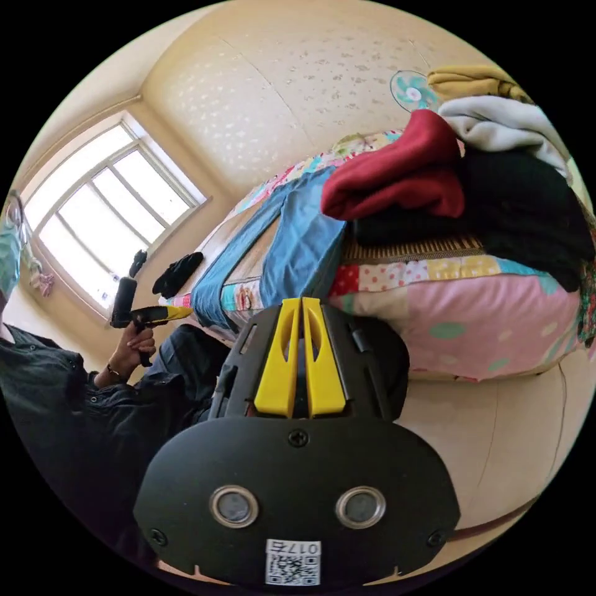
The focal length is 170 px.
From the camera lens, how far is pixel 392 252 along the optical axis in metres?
0.281

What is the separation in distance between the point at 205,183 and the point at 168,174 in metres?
0.523

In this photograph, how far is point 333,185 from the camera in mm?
229

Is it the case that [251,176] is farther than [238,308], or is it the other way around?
[251,176]

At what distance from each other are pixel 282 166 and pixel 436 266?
1926 mm

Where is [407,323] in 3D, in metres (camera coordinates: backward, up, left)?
(-0.269, -0.033, -0.189)

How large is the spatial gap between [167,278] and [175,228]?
42.17 inches

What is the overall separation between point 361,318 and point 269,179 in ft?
6.525

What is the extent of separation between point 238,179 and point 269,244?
1906 millimetres

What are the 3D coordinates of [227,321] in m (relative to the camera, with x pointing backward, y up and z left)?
(-0.564, -0.058, 0.245)

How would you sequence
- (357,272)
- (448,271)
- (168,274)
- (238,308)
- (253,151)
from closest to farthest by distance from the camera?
1. (448,271)
2. (357,272)
3. (238,308)
4. (168,274)
5. (253,151)

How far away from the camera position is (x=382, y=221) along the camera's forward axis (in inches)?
10.32

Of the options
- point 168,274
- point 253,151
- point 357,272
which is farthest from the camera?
point 253,151

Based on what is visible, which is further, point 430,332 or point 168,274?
point 168,274

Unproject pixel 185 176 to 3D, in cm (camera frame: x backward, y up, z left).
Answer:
(-149.6, 154.0, 137.0)

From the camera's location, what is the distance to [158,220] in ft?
4.863

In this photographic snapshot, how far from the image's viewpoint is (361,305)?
11.42 inches

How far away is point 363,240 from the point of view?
30.2cm

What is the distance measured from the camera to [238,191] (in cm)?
190.2

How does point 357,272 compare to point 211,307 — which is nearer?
point 357,272

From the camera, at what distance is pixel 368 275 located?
287mm

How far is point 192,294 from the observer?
0.689m

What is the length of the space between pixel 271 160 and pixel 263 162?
0.106 meters
